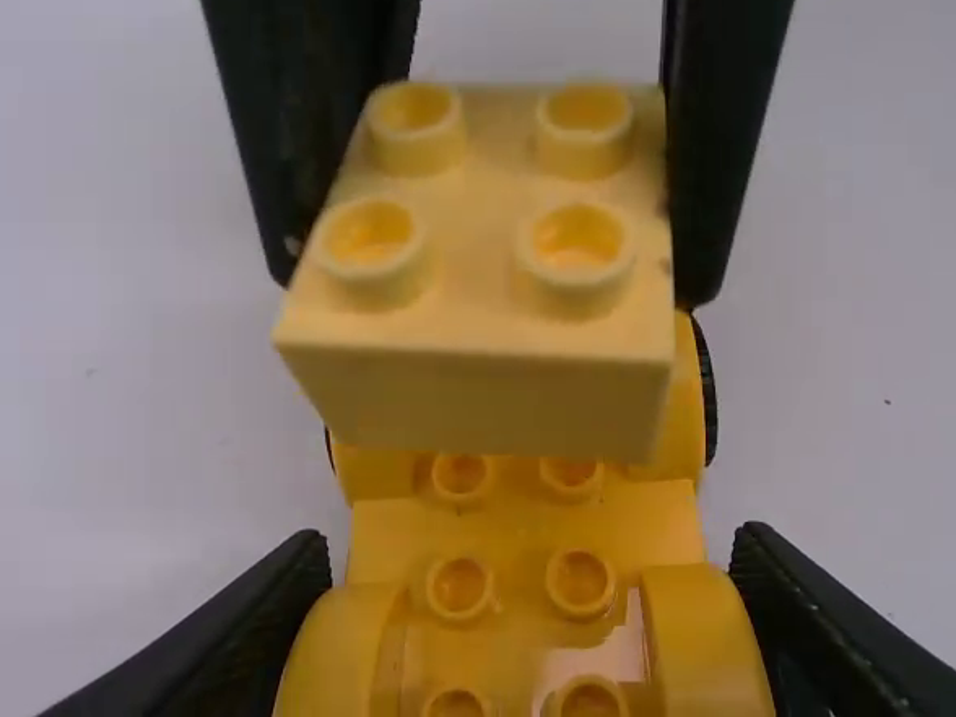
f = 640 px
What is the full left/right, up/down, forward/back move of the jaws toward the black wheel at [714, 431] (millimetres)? right: 28 mm; up: 16 mm; forward: 11 mm
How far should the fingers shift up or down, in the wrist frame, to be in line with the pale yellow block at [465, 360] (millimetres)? up: 50 mm
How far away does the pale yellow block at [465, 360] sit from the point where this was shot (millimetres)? 48 mm
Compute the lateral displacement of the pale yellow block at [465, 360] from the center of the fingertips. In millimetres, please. left: 5 mm
